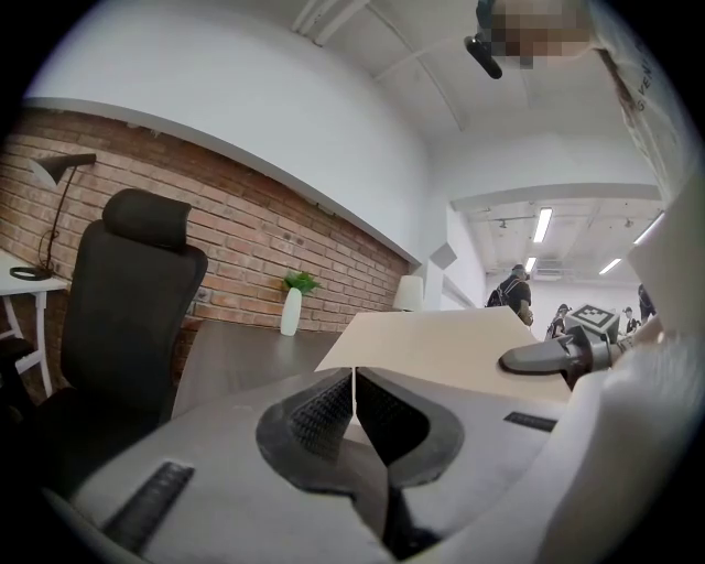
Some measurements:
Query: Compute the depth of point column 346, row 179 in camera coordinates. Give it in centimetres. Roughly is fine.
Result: Roughly 86 centimetres.
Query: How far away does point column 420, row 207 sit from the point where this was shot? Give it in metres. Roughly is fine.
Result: It's roughly 1.47 metres from the lens.
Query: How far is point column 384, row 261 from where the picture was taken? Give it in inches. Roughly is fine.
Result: Estimated at 52 inches.
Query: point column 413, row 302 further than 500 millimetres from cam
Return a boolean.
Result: True
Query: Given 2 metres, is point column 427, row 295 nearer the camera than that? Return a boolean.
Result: True
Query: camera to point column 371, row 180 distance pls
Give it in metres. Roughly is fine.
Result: 1.00 metres.
